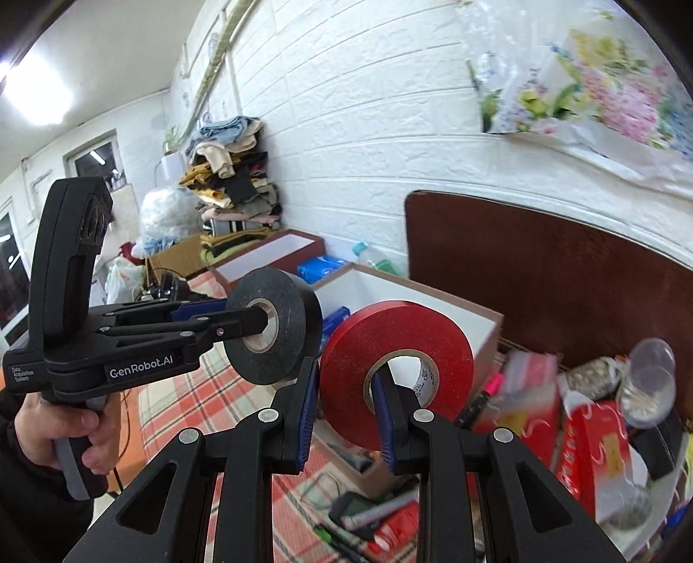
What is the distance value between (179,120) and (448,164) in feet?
6.162

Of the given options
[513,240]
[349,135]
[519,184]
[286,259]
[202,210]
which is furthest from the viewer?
[202,210]

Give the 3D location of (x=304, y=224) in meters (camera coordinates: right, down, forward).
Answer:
(-0.120, -0.208, 0.758)

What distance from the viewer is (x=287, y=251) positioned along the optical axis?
0.739 meters

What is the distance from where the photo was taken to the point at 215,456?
61 mm

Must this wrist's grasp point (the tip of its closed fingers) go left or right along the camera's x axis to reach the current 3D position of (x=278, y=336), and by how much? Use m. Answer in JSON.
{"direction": "left", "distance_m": 0.041}

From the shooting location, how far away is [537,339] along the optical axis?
336 mm

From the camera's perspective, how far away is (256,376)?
15.9 centimetres

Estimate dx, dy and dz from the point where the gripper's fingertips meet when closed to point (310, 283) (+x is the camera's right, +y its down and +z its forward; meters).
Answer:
(-0.088, -0.068, 0.542)

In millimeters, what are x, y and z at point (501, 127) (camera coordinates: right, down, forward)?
(179, -193, 221)

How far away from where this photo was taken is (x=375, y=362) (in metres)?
0.105

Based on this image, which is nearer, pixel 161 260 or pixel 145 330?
pixel 145 330

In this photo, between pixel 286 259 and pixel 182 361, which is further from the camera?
pixel 286 259

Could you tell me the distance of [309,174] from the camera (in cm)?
62.0

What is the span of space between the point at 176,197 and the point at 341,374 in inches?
48.49

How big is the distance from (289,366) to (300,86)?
2.066 ft

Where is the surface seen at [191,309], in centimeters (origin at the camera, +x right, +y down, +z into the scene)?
(-11.0, 1.0, 16.9)

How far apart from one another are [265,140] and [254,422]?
0.834m

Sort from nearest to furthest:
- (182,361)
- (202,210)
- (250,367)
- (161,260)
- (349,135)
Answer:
(182,361), (250,367), (349,135), (202,210), (161,260)

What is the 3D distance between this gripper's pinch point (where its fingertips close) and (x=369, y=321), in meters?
0.037

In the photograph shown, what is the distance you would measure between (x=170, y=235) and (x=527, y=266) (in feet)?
4.195

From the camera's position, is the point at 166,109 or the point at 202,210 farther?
the point at 166,109

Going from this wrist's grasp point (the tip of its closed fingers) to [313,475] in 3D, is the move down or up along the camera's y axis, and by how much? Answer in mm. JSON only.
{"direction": "down", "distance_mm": 196}

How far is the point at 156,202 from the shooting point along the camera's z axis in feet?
3.097

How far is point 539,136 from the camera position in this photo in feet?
0.682

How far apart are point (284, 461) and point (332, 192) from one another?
0.602 metres

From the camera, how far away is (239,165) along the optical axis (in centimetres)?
67.5
